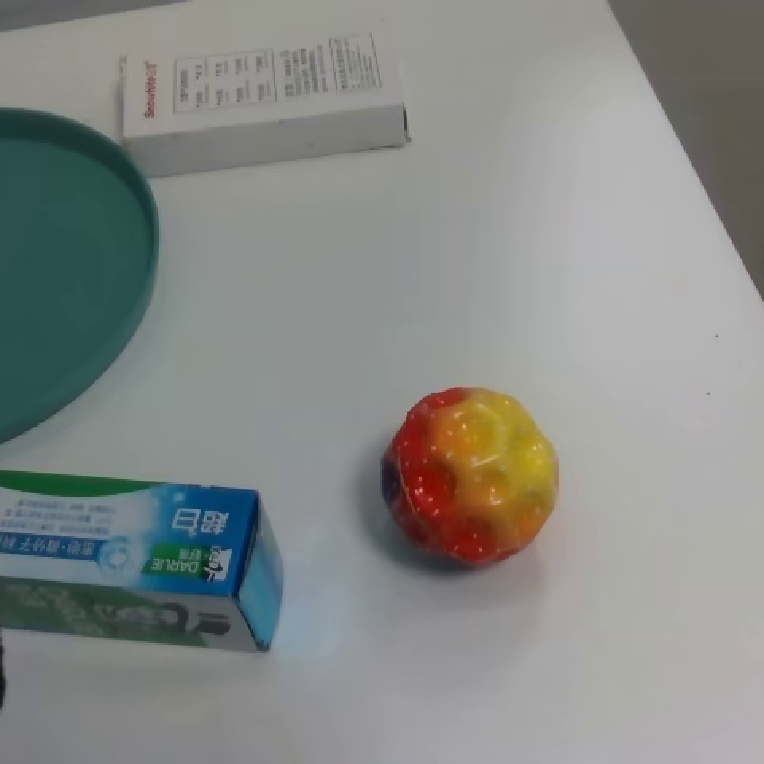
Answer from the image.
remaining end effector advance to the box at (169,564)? 7.4 inches
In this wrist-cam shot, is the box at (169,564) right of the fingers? No
